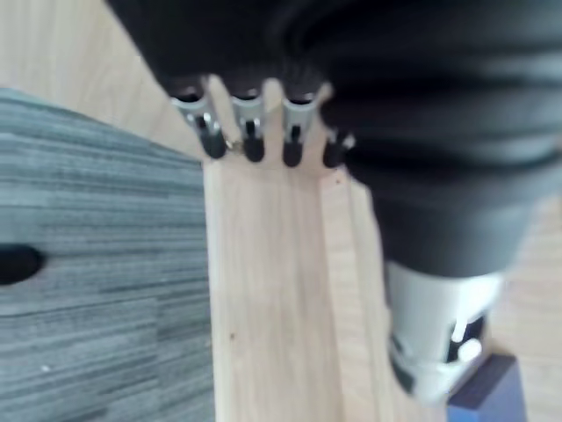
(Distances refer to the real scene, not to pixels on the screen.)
Straight-line distance, the spot at (x=529, y=389) to the spot at (x=131, y=260): 0.75 m.
The distance from the camera to the spot at (x=311, y=389) is 0.64 m.
Weighing the spot at (x=406, y=129) against the spot at (x=131, y=260) for camera distance, the nearer is the spot at (x=406, y=129).
Behind the spot at (x=529, y=389), at a greater camera distance, sits the spot at (x=307, y=357), by 0.21 m.
The z-distance from the camera to the spot at (x=267, y=313) is 0.60 m.
